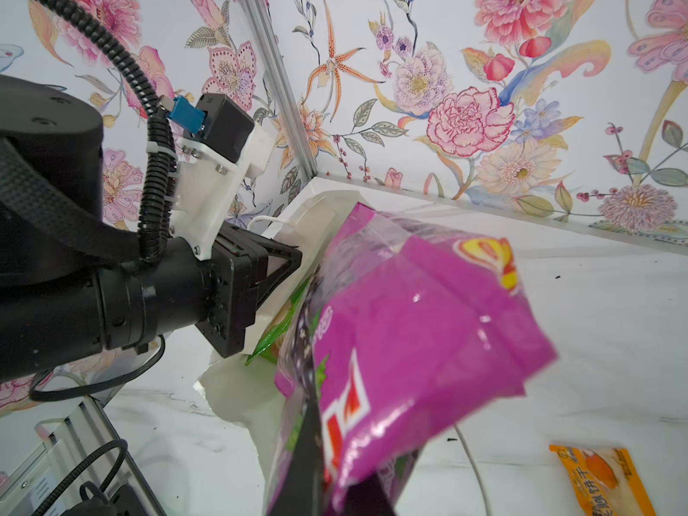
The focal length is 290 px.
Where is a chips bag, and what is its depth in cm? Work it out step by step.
Location: (612, 495)
Endpoints: (576, 496), (634, 466)
Size in the image = √((634 − 576)² + (496 − 466)²) = 65 px
Actual size ≈ 7.4 cm
Distance from the camera = focal length × actual size / size in the image = 290 × 7.4 / 65 = 33.0 cm
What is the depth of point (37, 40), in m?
0.414
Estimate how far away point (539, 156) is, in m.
0.535
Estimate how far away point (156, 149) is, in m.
0.155
